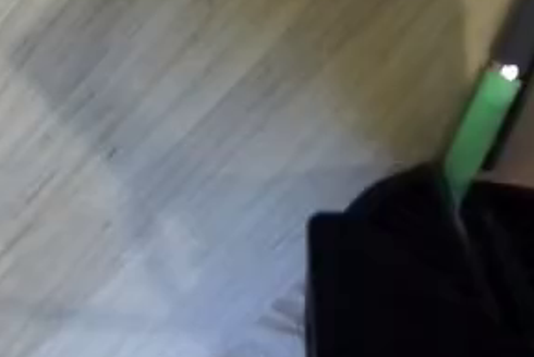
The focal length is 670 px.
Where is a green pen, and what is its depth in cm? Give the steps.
Location: (490, 100)
Edge pixels: (479, 73), (522, 92)
Apparent size = √((522 - 479)² + (92 - 73)²) = 47 px
Physical size ≈ 1.3 cm
Depth = focal length × physical size / apparent size = 670 × 1.3 / 47 = 18.5 cm
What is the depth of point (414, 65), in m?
0.191
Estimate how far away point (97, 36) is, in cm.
17.3
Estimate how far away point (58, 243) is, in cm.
19.4
